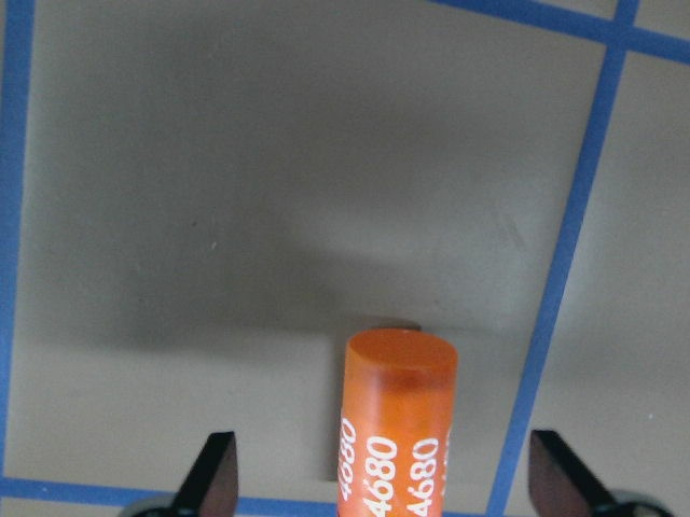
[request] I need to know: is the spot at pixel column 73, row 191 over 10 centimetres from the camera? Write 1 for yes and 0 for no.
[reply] 1
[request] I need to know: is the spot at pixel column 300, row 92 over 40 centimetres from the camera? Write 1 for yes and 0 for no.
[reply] 0
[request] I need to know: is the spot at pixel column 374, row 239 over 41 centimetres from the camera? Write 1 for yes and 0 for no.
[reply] 0
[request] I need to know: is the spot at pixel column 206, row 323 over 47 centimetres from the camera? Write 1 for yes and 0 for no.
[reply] 0
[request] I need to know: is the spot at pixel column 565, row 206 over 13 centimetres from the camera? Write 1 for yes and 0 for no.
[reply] 1
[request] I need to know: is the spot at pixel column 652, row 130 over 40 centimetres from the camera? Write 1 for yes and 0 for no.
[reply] 0
